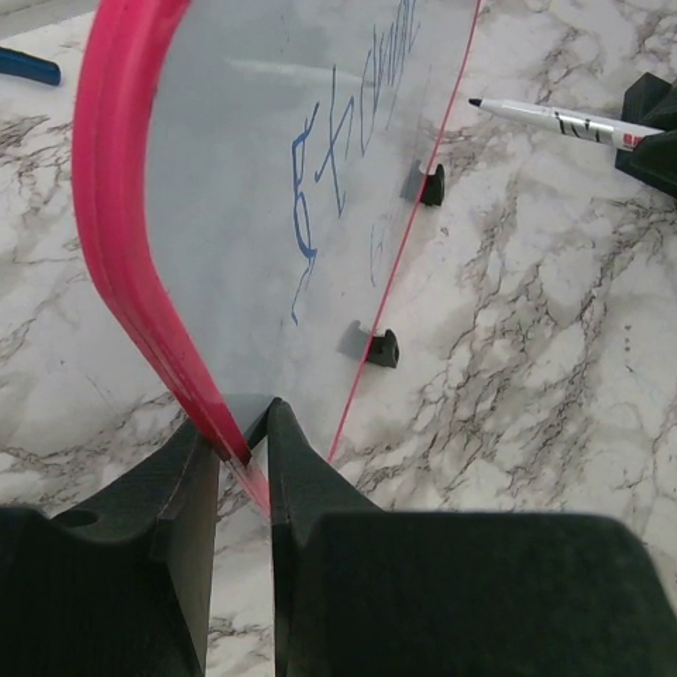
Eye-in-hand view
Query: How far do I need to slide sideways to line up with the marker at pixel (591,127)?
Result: 0.145 m right
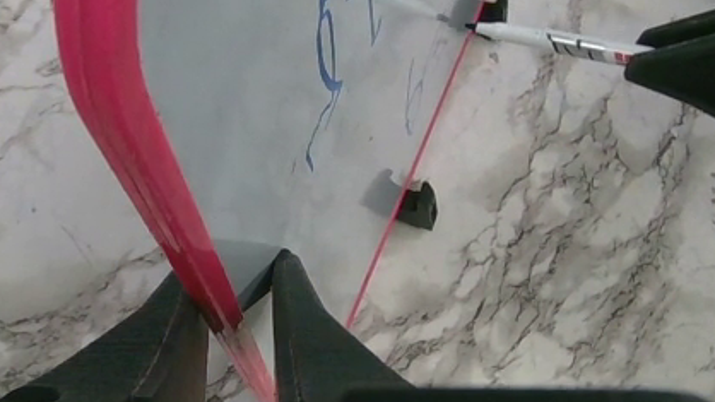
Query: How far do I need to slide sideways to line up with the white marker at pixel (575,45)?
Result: 0.142 m right
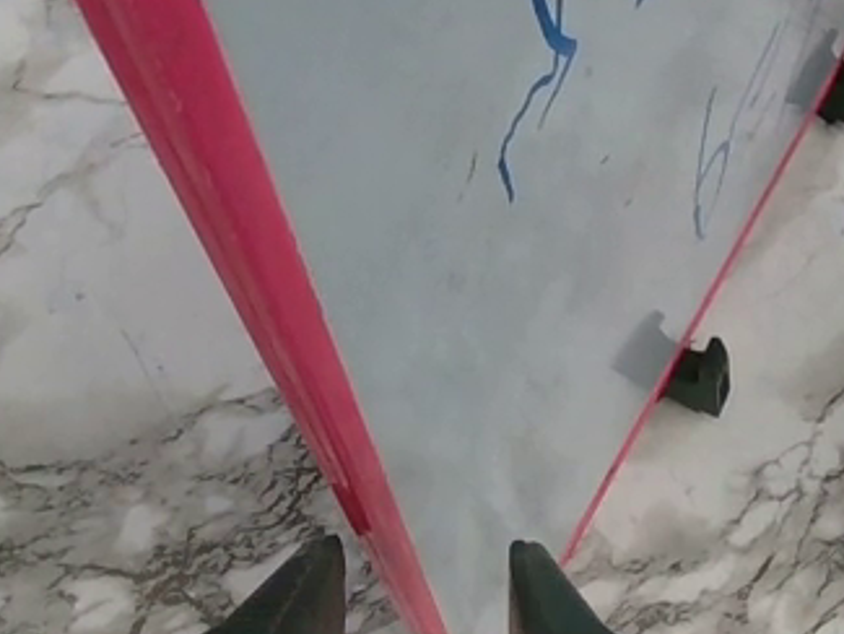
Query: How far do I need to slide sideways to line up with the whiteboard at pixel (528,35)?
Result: 0.013 m right
